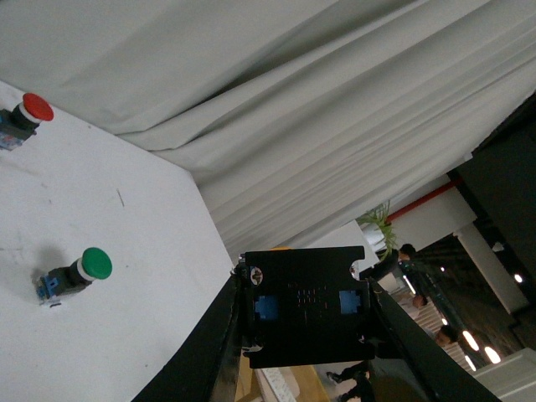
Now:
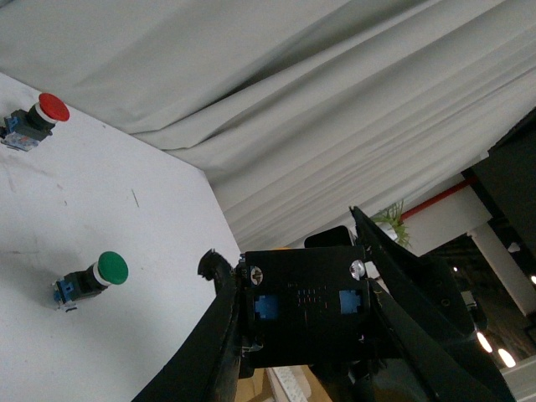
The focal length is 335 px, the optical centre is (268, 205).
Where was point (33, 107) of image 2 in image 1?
[17, 107]
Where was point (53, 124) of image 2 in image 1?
[37, 124]
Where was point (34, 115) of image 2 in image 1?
[18, 115]
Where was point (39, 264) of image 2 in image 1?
[23, 260]
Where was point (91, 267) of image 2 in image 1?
[75, 263]
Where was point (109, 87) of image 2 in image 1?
[94, 88]
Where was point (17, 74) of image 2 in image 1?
[0, 75]
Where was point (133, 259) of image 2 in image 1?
[118, 256]
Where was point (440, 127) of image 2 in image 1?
[423, 129]
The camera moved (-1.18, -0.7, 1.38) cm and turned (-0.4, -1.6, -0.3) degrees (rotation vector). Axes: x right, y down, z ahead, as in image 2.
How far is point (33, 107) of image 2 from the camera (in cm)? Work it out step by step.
Same point in image 1: (17, 107)
Lens distortion: small
Without the rotation = (17, 107) rotated by (0.4, 1.6, 0.3) degrees = (31, 105)
Shift in x = 31 - 33 = -2 px, too small to triangulate
Depth ≈ 38.2 cm
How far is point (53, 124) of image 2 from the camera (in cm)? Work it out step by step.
Same point in image 1: (37, 124)
Lens distortion: small
Without the rotation = (37, 124) rotated by (0.4, 1.6, 0.3) degrees = (51, 122)
Shift in x = 51 - 53 = -2 px, too small to triangulate
Depth ≈ 39.9 cm
